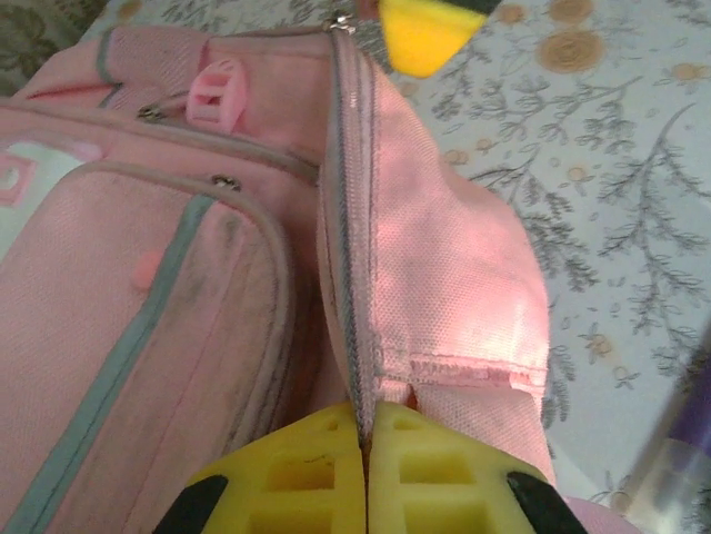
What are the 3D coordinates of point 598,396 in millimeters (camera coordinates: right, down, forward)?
(105, 56, 188)

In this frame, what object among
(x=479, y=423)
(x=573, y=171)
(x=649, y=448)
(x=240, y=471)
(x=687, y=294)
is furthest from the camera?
(x=573, y=171)

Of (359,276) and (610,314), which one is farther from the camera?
(610,314)

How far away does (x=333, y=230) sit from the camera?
0.10 metres

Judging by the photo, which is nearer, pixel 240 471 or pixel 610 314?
pixel 240 471

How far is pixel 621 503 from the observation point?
17.0 centimetres

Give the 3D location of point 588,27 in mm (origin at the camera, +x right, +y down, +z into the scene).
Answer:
(150, -158, 281)

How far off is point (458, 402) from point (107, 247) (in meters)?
0.14

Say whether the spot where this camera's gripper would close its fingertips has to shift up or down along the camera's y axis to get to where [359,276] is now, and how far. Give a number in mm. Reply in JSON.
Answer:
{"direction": "up", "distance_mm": 32}

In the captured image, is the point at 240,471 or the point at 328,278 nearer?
the point at 240,471

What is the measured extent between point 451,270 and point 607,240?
0.15 m

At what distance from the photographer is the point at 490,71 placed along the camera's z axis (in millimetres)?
284

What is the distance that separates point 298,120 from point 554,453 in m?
0.18

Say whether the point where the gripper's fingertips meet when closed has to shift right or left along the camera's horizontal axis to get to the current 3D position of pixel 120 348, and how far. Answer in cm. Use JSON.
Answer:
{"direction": "left", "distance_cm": 8.6}

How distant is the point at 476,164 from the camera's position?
255 millimetres

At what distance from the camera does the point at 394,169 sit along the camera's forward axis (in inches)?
4.51

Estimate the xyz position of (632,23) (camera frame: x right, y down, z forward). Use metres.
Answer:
(0.174, -0.155, 0.273)

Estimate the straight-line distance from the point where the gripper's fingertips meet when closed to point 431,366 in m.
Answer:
0.02

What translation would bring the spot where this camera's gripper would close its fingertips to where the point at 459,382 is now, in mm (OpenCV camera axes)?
(21, -8, 6)

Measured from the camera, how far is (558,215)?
229mm

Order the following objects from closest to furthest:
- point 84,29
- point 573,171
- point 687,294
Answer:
point 687,294, point 573,171, point 84,29

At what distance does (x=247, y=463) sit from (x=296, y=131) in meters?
0.15

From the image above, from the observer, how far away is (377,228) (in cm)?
10.3

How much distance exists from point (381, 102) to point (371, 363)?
0.08 meters

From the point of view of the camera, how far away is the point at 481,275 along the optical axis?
0.364ft

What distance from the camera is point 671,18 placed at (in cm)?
26.8

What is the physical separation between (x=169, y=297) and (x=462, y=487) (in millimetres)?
126
